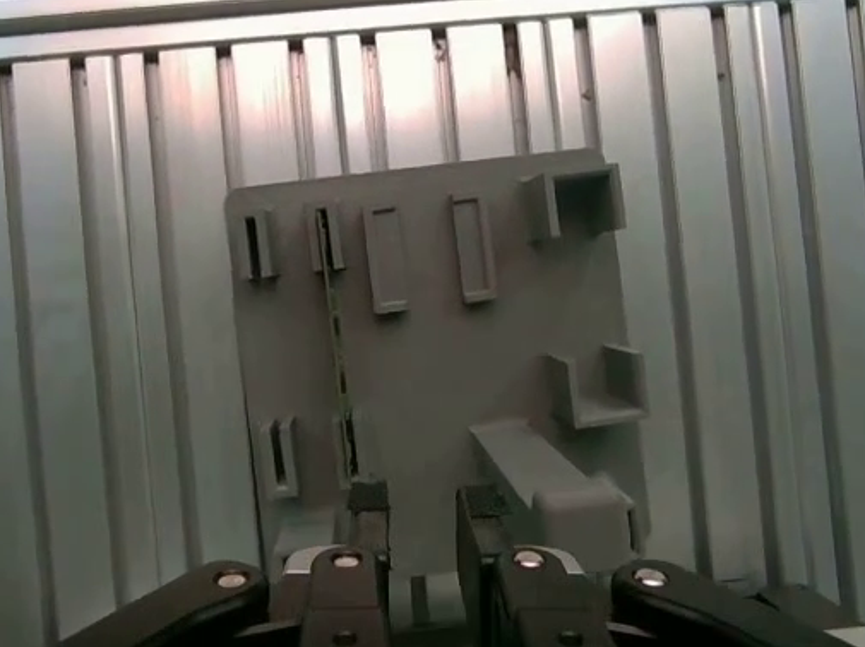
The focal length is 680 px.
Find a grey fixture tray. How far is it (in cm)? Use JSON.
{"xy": [492, 367], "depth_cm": 36.5}
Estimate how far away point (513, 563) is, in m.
0.109
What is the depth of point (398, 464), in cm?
36.2
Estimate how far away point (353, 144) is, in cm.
37.3
